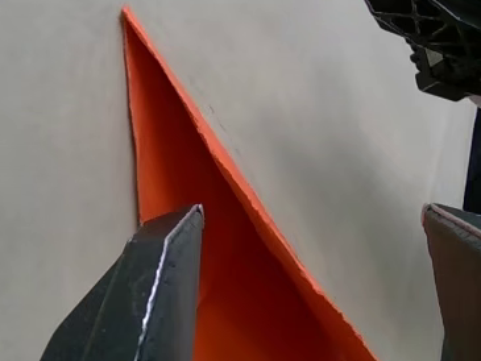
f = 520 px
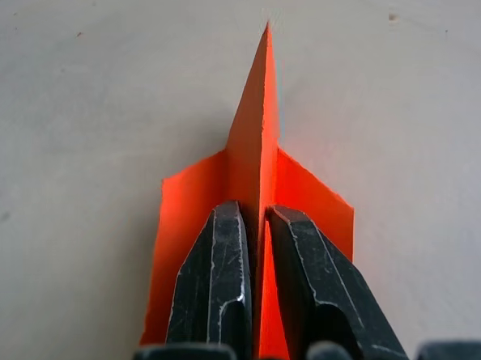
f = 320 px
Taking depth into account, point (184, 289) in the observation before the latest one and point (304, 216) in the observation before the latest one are 0.154 meters apart.
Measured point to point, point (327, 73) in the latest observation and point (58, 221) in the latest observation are 0.146 meters apart.
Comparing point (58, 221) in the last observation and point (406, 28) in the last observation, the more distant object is point (406, 28) in the last observation.
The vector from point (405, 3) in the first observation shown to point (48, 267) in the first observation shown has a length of 0.128 meters.
